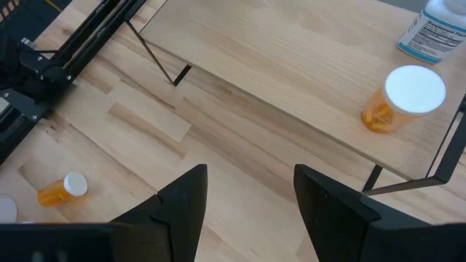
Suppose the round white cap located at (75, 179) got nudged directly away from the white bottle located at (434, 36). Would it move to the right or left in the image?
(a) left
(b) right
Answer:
(a)
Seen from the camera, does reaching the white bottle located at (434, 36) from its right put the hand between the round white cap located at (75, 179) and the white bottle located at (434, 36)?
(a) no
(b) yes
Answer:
(a)
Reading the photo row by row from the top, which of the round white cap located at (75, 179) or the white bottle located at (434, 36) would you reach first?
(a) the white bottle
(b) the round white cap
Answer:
(a)
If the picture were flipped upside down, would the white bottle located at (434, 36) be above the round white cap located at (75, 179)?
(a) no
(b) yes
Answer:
(a)
